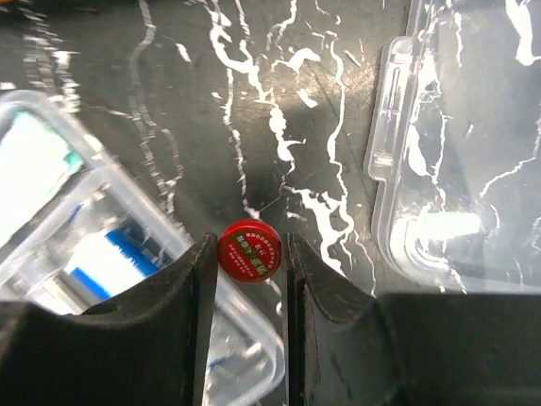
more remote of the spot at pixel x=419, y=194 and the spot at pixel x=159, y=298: the spot at pixel x=419, y=194
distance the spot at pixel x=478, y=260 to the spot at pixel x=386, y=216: 6 centimetres
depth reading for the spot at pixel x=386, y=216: 20 centimetres
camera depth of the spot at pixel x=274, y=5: 18 centimetres
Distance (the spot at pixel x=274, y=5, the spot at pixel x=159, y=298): 16 centimetres
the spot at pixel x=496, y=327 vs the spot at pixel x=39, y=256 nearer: the spot at pixel x=496, y=327
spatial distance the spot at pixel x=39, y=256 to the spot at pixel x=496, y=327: 25 centimetres
